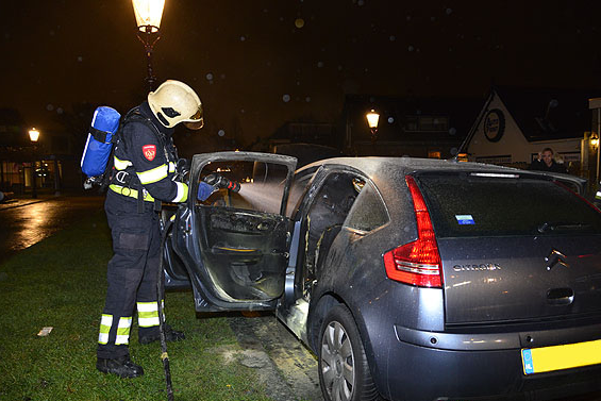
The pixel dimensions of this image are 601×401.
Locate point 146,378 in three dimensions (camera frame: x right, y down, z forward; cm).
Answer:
(-118, 136, 365)

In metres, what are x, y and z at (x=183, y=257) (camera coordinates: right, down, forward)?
(-0.98, 0.48, 4.00)

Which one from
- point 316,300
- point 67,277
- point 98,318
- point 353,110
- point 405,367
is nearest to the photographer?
point 405,367

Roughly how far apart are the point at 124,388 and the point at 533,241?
290 centimetres

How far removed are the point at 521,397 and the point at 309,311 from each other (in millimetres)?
1462

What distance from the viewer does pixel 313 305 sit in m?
3.29

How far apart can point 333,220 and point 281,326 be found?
143 cm

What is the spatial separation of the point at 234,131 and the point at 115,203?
69303mm

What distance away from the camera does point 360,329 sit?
2635 millimetres

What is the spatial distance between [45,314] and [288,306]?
10.3 ft

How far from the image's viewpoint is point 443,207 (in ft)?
8.58

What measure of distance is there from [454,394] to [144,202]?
2.66m

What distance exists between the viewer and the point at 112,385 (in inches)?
138

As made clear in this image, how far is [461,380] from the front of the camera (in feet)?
7.55

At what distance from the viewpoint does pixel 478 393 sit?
91.6 inches

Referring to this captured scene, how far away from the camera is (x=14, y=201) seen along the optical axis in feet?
81.9

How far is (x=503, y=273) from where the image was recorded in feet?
7.87

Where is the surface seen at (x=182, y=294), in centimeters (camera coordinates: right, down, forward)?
(-157, 125, 636)

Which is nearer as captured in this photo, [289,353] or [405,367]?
[405,367]

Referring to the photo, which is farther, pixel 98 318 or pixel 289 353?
pixel 98 318

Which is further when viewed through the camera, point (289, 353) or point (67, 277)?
point (67, 277)

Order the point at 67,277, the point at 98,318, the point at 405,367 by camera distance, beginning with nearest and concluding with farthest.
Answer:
the point at 405,367 < the point at 98,318 < the point at 67,277

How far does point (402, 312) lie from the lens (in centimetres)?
239
